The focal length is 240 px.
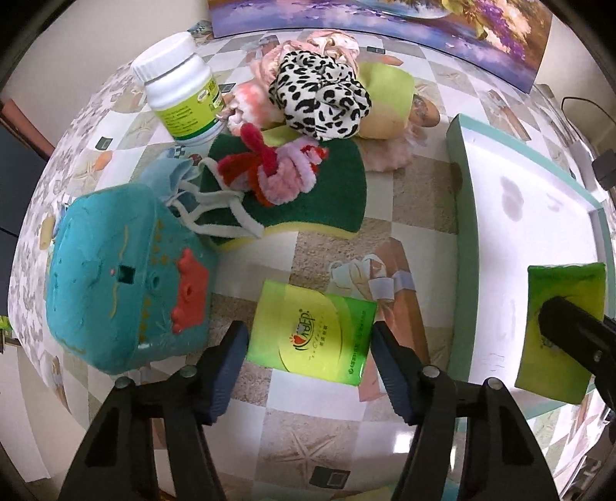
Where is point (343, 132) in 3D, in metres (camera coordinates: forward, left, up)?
(0.105, -0.018, 0.067)

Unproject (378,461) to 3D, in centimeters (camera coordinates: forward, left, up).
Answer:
(11.5, -4.9, -13.5)

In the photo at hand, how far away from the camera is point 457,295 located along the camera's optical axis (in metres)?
0.136

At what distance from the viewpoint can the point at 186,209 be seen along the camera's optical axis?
130 mm

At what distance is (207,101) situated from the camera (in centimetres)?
14.4

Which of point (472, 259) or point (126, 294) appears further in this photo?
point (472, 259)

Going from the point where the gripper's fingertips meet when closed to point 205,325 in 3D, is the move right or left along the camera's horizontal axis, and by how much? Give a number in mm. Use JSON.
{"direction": "left", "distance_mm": 64}

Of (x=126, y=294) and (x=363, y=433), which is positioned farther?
(x=363, y=433)

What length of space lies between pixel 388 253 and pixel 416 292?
0.105 ft

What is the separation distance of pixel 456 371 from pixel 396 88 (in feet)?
0.693

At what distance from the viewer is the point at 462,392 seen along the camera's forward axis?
62mm

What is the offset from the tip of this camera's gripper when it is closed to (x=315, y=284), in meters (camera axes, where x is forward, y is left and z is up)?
(0.017, -0.005, 0.023)

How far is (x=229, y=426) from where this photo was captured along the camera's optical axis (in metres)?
0.127

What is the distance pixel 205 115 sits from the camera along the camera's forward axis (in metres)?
0.153

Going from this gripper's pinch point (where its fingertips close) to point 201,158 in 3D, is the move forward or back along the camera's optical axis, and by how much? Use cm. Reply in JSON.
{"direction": "forward", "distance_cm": 4.8}

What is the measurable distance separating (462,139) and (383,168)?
0.228ft

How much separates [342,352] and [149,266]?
0.322 ft

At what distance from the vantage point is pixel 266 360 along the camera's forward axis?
0.117 m

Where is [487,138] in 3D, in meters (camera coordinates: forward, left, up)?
(0.147, -0.167, 0.117)

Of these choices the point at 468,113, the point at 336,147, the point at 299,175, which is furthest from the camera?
the point at 468,113

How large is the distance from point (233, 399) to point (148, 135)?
279mm

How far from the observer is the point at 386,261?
0.148 meters

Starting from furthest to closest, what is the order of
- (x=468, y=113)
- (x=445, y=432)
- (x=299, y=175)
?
(x=468, y=113)
(x=299, y=175)
(x=445, y=432)

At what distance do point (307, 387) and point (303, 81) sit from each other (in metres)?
0.167

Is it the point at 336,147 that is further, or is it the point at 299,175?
the point at 336,147

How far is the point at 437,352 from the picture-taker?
13.1 cm

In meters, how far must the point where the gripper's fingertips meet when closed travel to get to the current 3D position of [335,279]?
0.036
